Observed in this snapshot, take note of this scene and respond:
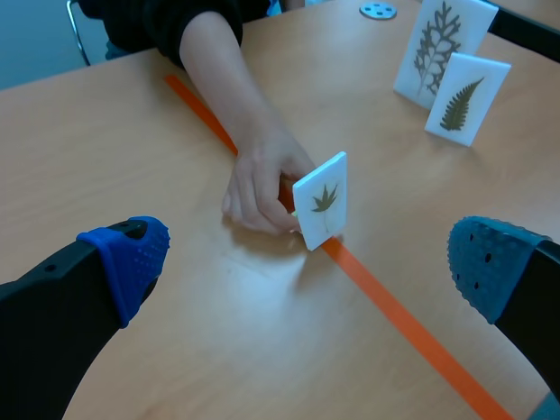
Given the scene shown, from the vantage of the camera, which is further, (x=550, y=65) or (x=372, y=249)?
(x=550, y=65)

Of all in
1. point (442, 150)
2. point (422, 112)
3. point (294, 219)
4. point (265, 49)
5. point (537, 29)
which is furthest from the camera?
point (537, 29)

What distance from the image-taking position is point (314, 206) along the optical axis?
1.021 feet

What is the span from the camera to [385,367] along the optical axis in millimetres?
288

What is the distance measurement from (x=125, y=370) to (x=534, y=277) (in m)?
0.293

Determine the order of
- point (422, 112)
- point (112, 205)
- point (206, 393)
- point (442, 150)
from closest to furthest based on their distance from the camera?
point (206, 393)
point (112, 205)
point (442, 150)
point (422, 112)

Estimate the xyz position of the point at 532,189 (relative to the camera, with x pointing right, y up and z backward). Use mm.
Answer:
(306, 25, -424)

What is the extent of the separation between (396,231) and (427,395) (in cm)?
16.1

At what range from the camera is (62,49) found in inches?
35.87

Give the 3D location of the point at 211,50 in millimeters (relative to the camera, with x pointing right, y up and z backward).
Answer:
(-82, 190, -426)

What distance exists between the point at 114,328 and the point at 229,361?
0.218 m

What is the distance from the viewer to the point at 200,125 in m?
0.474

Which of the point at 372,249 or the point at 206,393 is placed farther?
the point at 372,249

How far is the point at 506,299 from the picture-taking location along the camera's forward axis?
8.8 cm

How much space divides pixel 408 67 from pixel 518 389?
0.423 metres

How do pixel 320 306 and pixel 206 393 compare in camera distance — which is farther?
pixel 320 306

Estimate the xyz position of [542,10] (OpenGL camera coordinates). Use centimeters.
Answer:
(55.1, 42.0, -74.5)

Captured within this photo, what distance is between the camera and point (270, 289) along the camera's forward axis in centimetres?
32.9

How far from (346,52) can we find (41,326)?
25.26 inches

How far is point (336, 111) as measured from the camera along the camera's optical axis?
50.7 cm

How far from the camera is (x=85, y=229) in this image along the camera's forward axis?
1.194ft

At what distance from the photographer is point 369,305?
12.68 inches

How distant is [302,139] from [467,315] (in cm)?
27.7
